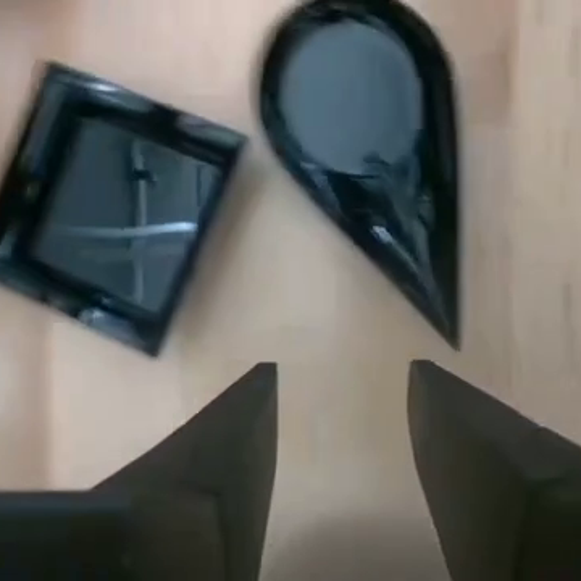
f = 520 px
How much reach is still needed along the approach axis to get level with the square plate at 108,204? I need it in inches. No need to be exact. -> Roughly 2 in.
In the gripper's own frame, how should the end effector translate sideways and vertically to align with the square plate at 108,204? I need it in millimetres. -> 64 mm left, 27 mm up.
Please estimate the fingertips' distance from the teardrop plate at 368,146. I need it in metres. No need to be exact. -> Roughly 0.06 m.
